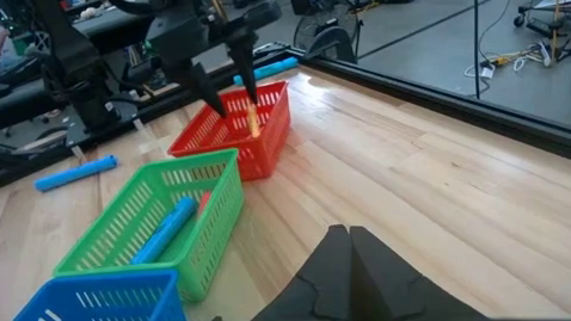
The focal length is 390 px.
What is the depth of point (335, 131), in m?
0.48
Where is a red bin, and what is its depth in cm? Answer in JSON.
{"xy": [212, 134], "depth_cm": 50.2}
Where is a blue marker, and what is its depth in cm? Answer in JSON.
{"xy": [105, 164], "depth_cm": 56.0}
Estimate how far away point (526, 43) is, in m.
2.65
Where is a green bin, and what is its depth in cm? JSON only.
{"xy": [166, 180], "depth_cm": 41.0}
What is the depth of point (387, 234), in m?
0.31
